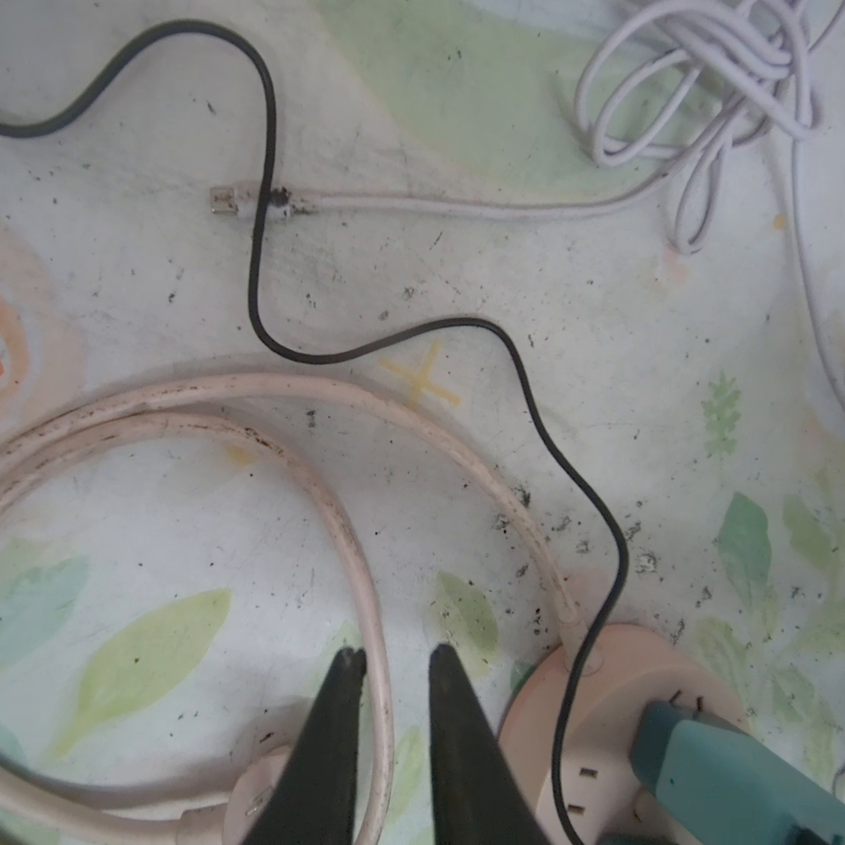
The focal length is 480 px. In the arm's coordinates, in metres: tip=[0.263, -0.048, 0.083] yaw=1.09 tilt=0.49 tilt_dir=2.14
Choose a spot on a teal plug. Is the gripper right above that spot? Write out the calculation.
Teal plug: pixel (717, 779)
Spot straight below the gripper: (339, 557)
Offset right in the image ≈ 0.107 m
Offset up in the image ≈ -0.059 m
Image right, in the arm's axes = (cos(yaw), sin(yaw)) = (cos(1.09), sin(1.09)) = (0.462, 0.887)
Image up, in the arm's axes = (-sin(yaw), cos(yaw)) = (-0.887, 0.462)
Move = offset right · image right + offset up · image up = 0.107 · (0.462, 0.887) + (-0.059) · (-0.887, 0.462) = (0.102, 0.068) m
Goal = tip + move = (0.263, -0.048) + (0.102, 0.068) = (0.365, 0.020) m
Length of the move = √(0.102² + 0.068²) = 0.123 m
Lined up (within 0.02 m)? 0.123 ≥ 0.02, so no
